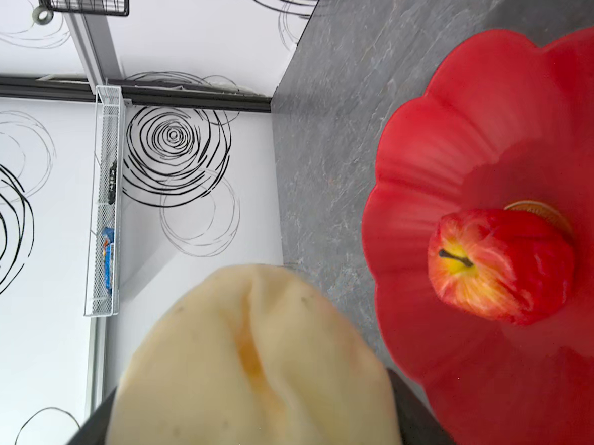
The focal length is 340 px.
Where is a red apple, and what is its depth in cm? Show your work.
Position in the image: (501, 256)
Edge pixels: (490, 319), (510, 210)
Size in the image = √((510 - 490)² + (319 - 210)²) = 111 px
Actual size ≈ 6.0 cm
Distance = focal length · actual size / size in the image = 340 · 6.0 / 111 = 18.4 cm
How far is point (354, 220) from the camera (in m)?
0.46
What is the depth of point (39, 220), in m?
0.73
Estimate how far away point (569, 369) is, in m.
0.20
